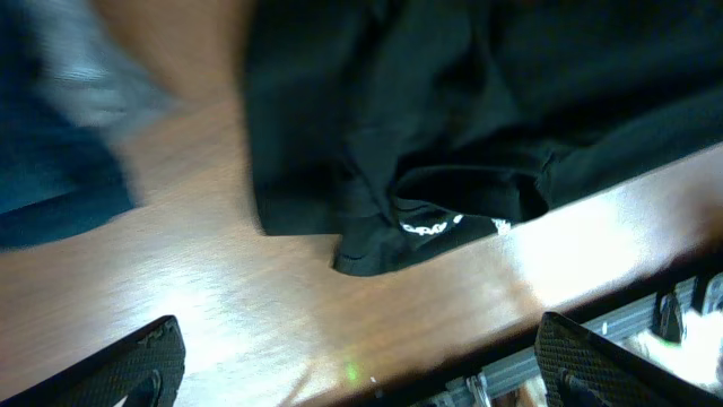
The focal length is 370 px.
Of the point at (x=470, y=51) and the point at (x=594, y=337), the one in front from the camera's view is the point at (x=594, y=337).
Looking at the point at (x=493, y=389) and the point at (x=562, y=166), the camera sits closer to the point at (x=562, y=166).
The camera is separated from the point at (x=347, y=144) by 228 millimeters.
Depth-wise, of the point at (x=600, y=165) and the point at (x=456, y=49), the nearer is the point at (x=456, y=49).
As the crow flies, the point at (x=347, y=144) to the point at (x=493, y=389) is 351 millimeters.
The point at (x=562, y=166) and the point at (x=594, y=337) are 255 millimeters apart.
